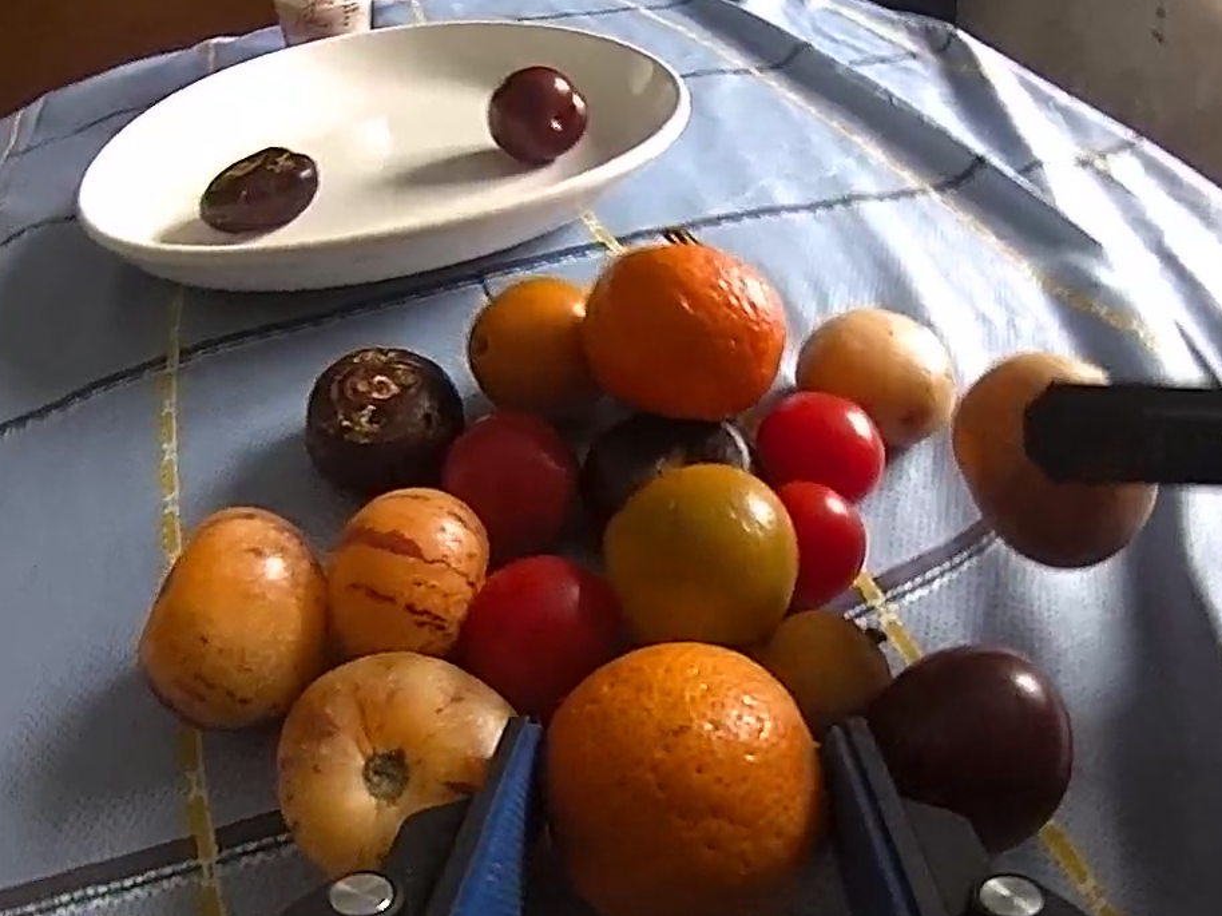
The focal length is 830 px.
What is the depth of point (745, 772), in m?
0.105
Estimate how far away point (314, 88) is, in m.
0.351
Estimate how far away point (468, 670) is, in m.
0.148
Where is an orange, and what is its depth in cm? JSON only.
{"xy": [683, 793], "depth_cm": 10.2}
